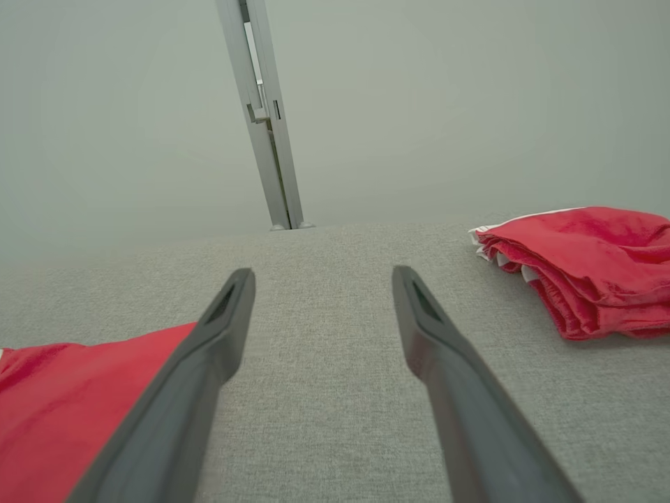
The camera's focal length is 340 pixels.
Query: So how much further back is the surface at x=336, y=64 than the surface at x=583, y=385, then (cm)? Roughly is fine. Write numbers in words.
Result: Forty centimetres.
Query: For my depth test, please say which of the surface at x=539, y=383 and the surface at x=266, y=142 is the farther object.
Result: The surface at x=266, y=142.
Query: Guess how far the surface at x=434, y=107 is from the lens. In cm, please. Roughly is fine. Write numbers in words.
Result: Sixty-five centimetres.
Query: For this image, determine the depth of the surface at x=643, y=117. In cm, please. Roughly is fine. Write numbers in words.
Result: Sixty-four centimetres.
Query: Checking: how far is the surface at x=346, y=133 from my camera right now (cm)? Roughly is fine. Write numbers in words.
Result: Sixty-nine centimetres.
Query: Q: distance between the surface at x=434, y=107 and the surface at x=266, y=142 (cm)? Roughly is fine. Write numbers in words.
Result: Thirty-four centimetres.
